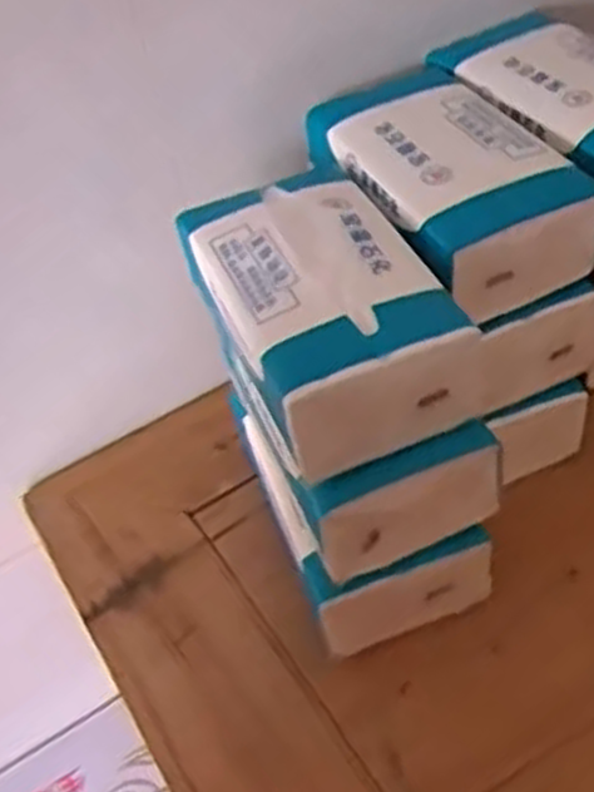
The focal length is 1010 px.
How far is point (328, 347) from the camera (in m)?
0.452
